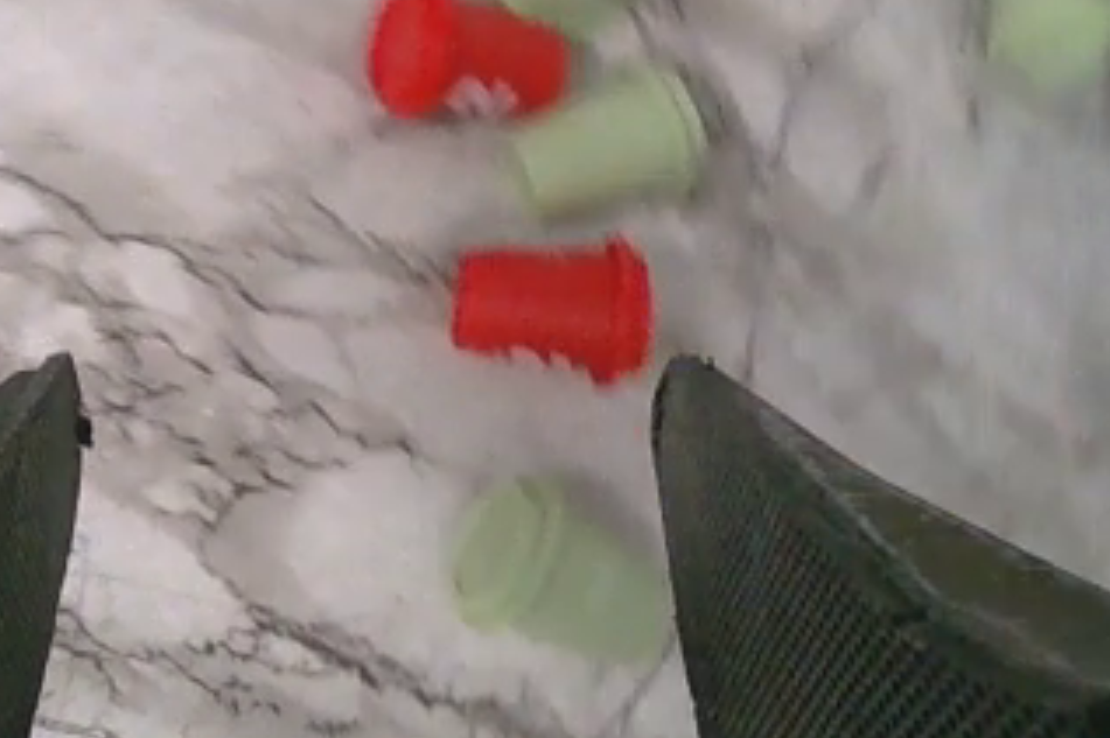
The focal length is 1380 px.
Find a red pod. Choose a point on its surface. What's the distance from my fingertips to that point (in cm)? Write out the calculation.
Where the fingertips would meet: at (337, 406), depth ≈ 14.9 cm
Red pod: at (446, 54), depth ≈ 32.4 cm
Forward = object depth - fingertip depth = 32.4 - 14.9 = 17.5 cm
Right of the fingertips ≈ 1.9 cm
Down from the fingertips ≈ -6.1 cm
Distance = √(forward² + right² + down²) = √(17.5² + 1.9² + (-6.1)²) = 18.6 cm
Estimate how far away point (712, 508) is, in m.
0.124
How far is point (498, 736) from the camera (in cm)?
30.9
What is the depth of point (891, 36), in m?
0.399
